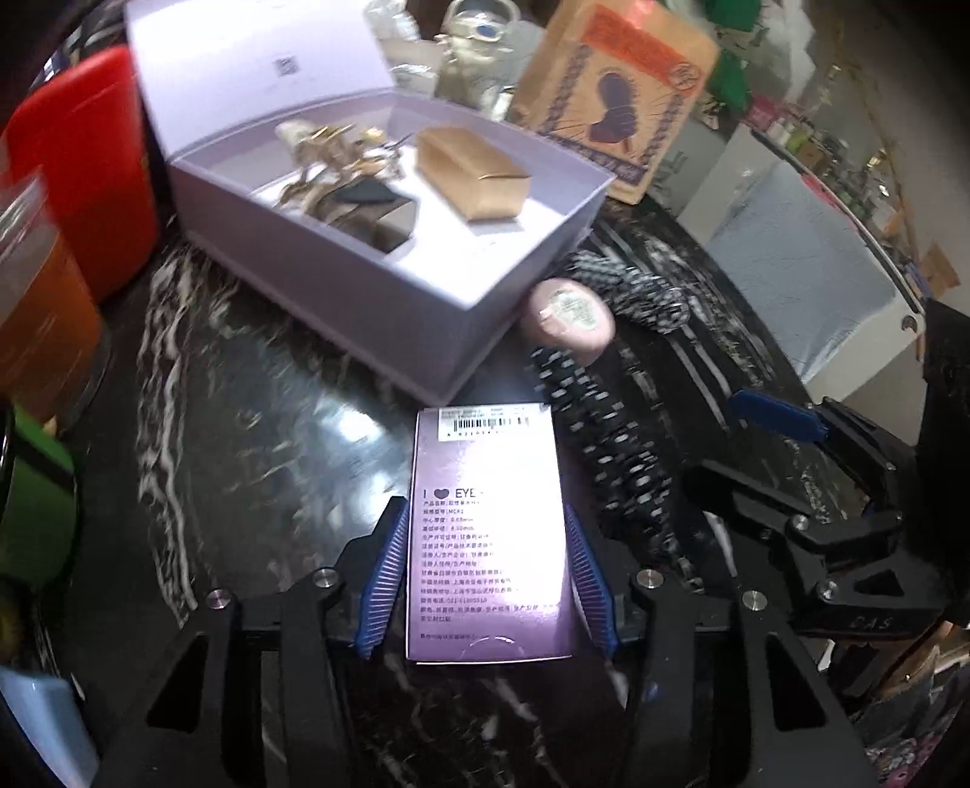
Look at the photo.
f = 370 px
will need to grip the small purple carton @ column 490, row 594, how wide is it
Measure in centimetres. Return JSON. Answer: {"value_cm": 4.8}
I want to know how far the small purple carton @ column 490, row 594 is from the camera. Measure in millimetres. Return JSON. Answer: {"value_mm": 98}
